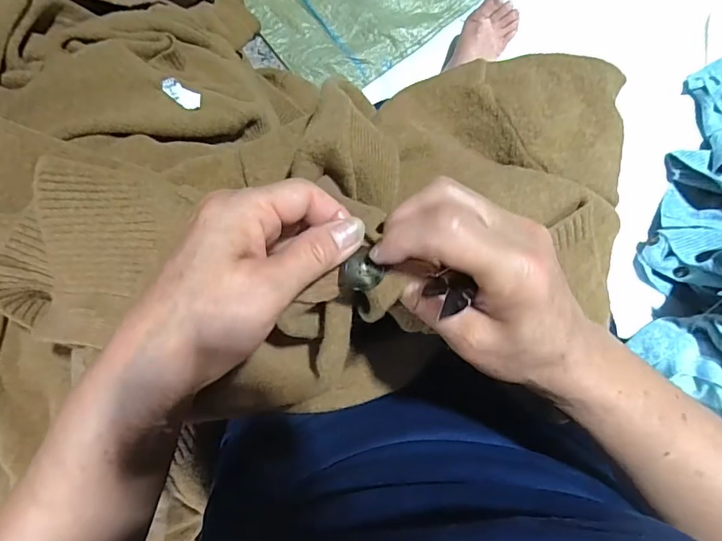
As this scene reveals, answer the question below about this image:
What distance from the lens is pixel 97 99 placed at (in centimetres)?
42.1

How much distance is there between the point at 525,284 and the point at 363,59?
75.5cm

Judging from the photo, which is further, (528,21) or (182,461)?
(528,21)

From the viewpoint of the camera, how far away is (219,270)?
194mm

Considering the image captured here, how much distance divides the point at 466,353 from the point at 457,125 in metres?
0.239

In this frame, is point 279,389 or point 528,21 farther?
point 528,21

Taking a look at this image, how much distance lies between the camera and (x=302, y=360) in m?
0.298

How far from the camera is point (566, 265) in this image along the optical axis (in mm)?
344

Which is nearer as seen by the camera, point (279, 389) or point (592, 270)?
point (279, 389)

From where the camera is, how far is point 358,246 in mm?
232

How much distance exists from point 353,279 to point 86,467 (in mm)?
144

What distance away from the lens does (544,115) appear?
1.228 ft

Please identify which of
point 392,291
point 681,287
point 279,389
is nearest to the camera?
point 392,291

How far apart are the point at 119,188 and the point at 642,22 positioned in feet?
3.146

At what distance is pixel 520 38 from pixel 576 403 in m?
0.892

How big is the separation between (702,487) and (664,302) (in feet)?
2.313

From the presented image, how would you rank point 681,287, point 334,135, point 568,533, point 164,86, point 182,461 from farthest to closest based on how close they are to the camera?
point 681,287, point 164,86, point 182,461, point 334,135, point 568,533

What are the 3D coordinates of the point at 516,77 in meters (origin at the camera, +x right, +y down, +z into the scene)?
(0.129, -0.160, 0.385)

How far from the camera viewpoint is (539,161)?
14.62 inches

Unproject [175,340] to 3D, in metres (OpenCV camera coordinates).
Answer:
(-0.075, 0.028, 0.187)

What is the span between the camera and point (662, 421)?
24.5 centimetres

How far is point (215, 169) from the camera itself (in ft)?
1.373

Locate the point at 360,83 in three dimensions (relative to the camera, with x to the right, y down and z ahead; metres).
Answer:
(-0.001, -0.343, 0.849)
